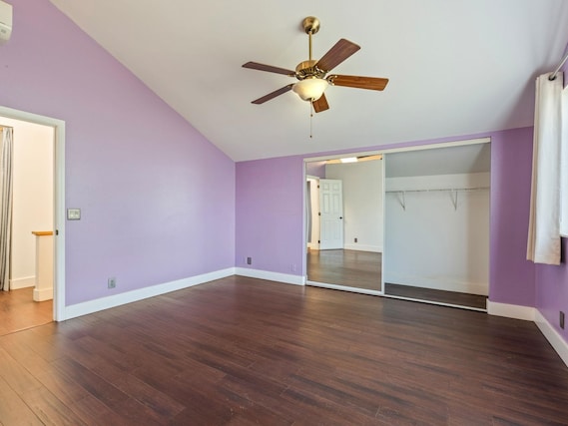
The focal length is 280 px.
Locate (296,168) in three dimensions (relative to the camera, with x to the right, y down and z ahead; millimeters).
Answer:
(207, -760, 4812)

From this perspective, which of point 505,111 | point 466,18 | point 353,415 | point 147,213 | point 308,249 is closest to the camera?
point 353,415

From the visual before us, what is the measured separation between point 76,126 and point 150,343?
254 cm

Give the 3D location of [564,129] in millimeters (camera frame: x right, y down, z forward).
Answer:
(2335, -700, 2476)

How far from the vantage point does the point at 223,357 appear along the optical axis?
2353 mm

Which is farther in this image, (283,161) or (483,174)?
(283,161)

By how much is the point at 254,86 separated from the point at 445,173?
3068 mm

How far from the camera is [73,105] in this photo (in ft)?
10.2

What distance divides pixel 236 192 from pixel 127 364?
3.66m

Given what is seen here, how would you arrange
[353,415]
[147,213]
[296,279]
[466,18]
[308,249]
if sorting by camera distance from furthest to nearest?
[308,249]
[296,279]
[147,213]
[466,18]
[353,415]

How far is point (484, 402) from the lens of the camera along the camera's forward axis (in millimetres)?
1878

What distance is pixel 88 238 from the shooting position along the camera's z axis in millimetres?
3250

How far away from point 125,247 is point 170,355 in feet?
6.12

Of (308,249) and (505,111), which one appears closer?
(505,111)

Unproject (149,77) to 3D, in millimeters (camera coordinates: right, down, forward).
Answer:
(-1799, -1802, 3678)

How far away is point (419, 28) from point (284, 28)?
1170 millimetres

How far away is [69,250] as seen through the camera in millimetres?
3079

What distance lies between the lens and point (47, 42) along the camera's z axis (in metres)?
2.87

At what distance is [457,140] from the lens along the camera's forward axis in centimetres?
363

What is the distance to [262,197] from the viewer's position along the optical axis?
5.17 metres

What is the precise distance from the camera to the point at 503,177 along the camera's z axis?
11.2 feet

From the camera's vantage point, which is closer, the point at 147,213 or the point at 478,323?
the point at 478,323

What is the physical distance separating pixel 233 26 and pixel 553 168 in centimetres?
314
